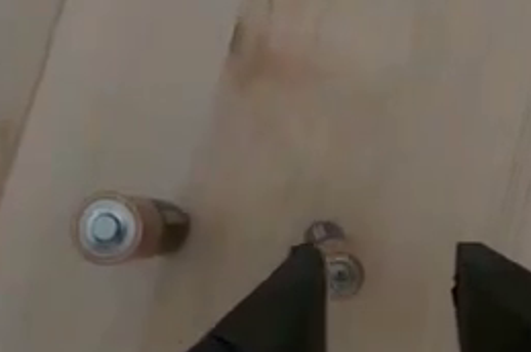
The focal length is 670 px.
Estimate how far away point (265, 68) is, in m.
0.177
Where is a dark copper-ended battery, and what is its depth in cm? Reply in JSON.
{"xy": [130, 228], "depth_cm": 12.3}
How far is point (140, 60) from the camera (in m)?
0.177
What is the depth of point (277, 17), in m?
0.178
